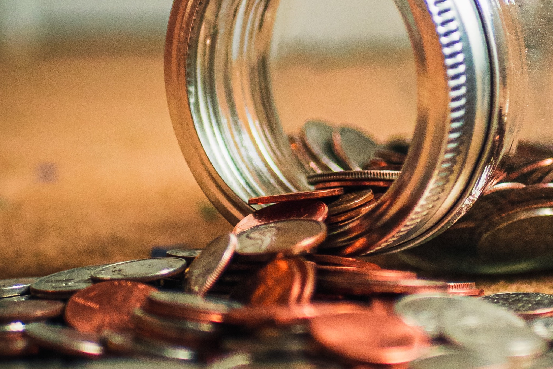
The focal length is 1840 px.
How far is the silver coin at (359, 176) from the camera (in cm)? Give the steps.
Edges: (306, 178), (400, 173)
Actual span ≈ 2.0 cm
Span in pixels = √((400 − 306)² + (178 − 173)²) = 94 px
Distance from the camera = focal length × actual span ÷ span in pixels = 1840 × 2.0 ÷ 94 = 39.1 cm
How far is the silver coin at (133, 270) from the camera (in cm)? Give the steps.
Edges: (90, 277), (187, 265)
Actual span ≈ 2.0 cm
Span in pixels = √((187 − 90)² + (277 − 265)²) = 98 px
Distance from the camera = focal length × actual span ÷ span in pixels = 1840 × 2.0 ÷ 98 = 37.6 cm
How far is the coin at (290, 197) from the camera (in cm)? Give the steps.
Edges: (248, 202), (344, 190)
Actual span ≈ 2.1 cm
Span in pixels = √((344 − 248)² + (202 − 190)²) = 97 px
Distance from the camera = focal length × actual span ÷ span in pixels = 1840 × 2.1 ÷ 97 = 39.8 cm
